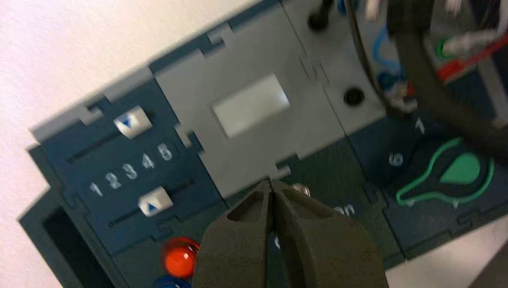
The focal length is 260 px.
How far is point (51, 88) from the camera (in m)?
0.18
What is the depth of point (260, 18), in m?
0.17
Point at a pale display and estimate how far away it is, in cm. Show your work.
Pixel: (250, 111)
Opposite edges: (220, 122), (282, 89)
Span in the image = √((282 - 220)² + (122 - 89)²) = 70 px
Physical span ≈ 4.9 cm
Distance from the camera = focal length × physical span / span in the image = 260 × 4.9 / 70 = 18.2 cm
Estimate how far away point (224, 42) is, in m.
0.17
